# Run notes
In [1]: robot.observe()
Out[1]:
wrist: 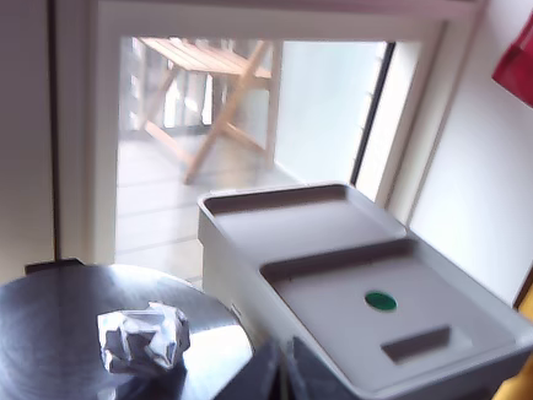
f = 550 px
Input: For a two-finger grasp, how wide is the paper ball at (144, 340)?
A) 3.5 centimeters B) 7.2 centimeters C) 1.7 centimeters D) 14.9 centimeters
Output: B
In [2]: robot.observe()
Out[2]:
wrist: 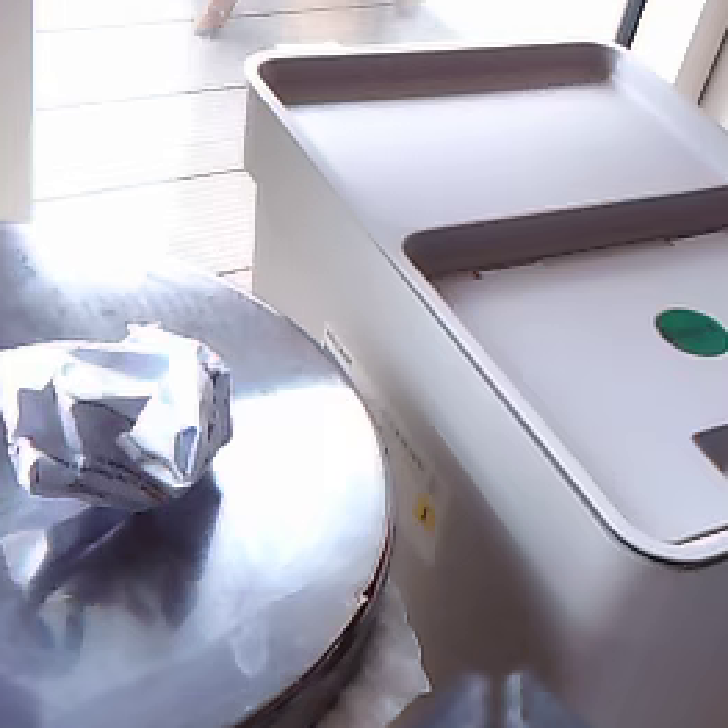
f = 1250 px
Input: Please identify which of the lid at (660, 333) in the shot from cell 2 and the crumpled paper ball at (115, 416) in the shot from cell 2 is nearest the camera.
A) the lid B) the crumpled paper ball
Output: B
